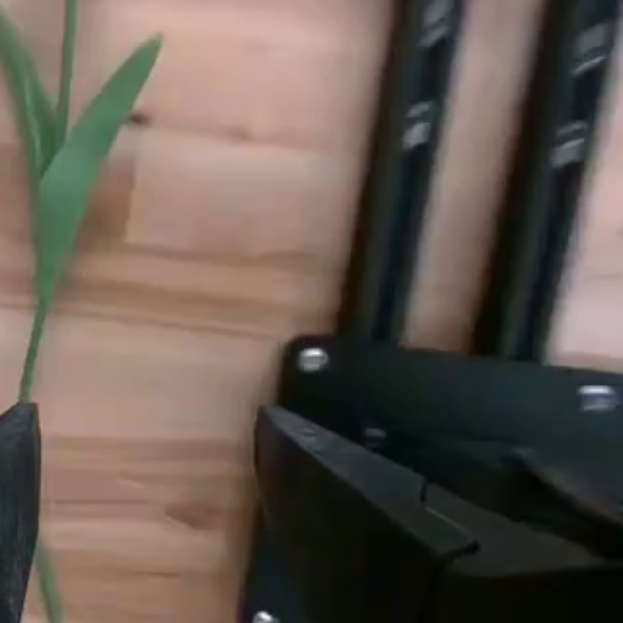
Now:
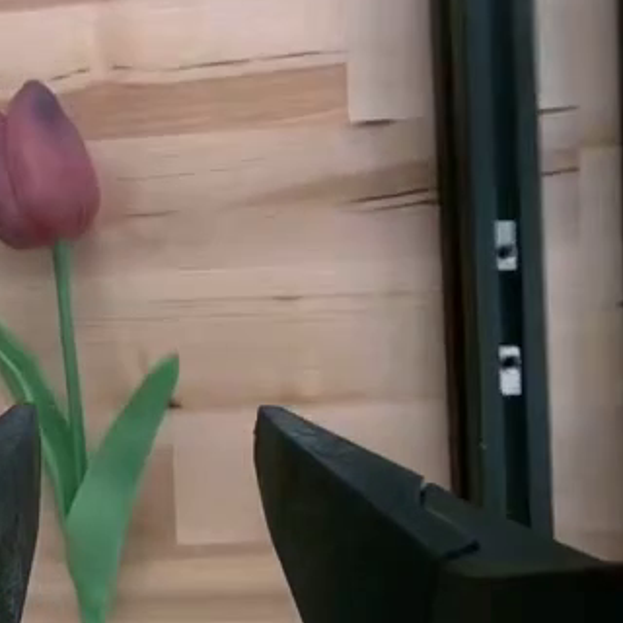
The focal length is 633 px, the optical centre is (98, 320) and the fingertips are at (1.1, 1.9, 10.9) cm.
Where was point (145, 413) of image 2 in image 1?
[121, 96]
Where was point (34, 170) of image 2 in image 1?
out of view
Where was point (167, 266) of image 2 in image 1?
out of view
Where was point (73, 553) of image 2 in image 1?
[40, 218]
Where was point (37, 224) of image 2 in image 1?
out of view
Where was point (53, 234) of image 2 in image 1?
out of view
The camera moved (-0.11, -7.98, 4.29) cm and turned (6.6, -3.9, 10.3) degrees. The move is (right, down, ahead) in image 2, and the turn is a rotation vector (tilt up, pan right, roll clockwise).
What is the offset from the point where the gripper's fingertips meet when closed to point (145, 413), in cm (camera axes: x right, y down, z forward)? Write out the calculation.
Match in image 1: (121, 96)
Lens distortion: small
Corrected for the turn = (121, 96) rotated by (-6.6, 3.9, -10.3) degrees = (130, 170)
Parallax in y = 170 - 413 = -243 px
Pixels from centre = 170 - 320 = -150 px
Depth = (focal length × move down - pixels from centre × move ahead) / parallax = (633 × (-7.98) - (-150) × 4.29) / (-243) = (-5051.34 - (-643.5)) / (-243) = -4407.84 / (-243) = 18.1 cm
Right of the camera = (x - centre x) × depth / focal length = (145 - 98) × 18.1 / 633 = 1.3 cm
Down from the camera = (y - centre y) × depth / focal length = (413 - 320) × 18.1 / 633 = 2.7 cm
Offset = (right, down, depth) - fingertips = (1.3, 2.7, 18.1) - (1.1, 1.9, 10.9) = (0.2, 0.8, 7.2) cm
Between the fingers? no
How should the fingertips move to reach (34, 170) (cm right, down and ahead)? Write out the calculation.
Match in image 1: out of view, so can't triangulate
Estimated depth ≈ 17.4 cm
Right of the camera = (x - centre x) × depth / focal length = (34 - 98) × 17.4 / 633 = -1.8 cm
Down from the camera = (y - centre y) × depth / focal length = (170 - 320) × 17.4 / 633 = -4.1 cm
Offset = (right, down, depth) - fingertips = (-1.8, -4.1, 17.4) - (1.1, 1.9, 10.9) = (-2.9, -6.0, 6.5) cm
Between the fingers? no
